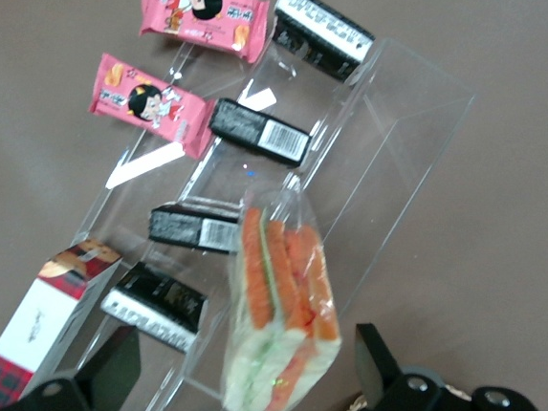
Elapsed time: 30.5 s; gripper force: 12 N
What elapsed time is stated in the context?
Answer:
30.5 s
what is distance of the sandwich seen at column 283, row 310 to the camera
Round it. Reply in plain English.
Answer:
The sandwich seen at column 283, row 310 sits about 17 cm away.
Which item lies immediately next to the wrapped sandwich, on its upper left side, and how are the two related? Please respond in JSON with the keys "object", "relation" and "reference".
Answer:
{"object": "black package with a white barcode label", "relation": "next to", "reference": "wrapped sandwich"}
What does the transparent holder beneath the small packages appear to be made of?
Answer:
Clear plastic
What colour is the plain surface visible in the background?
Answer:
Greyish brown
